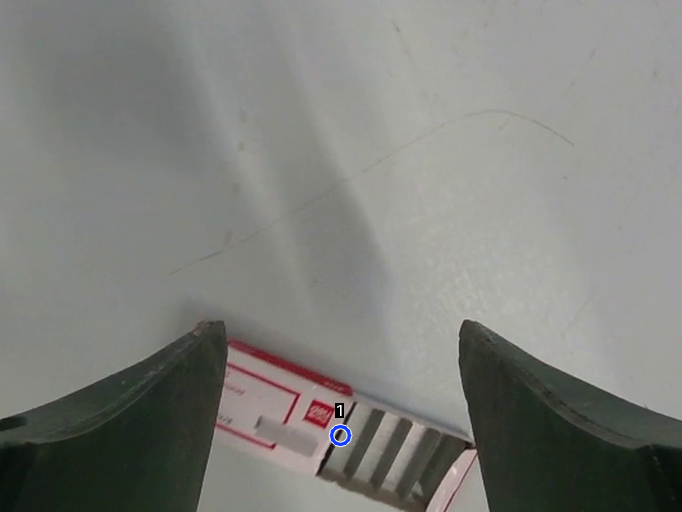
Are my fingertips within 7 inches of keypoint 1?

Yes

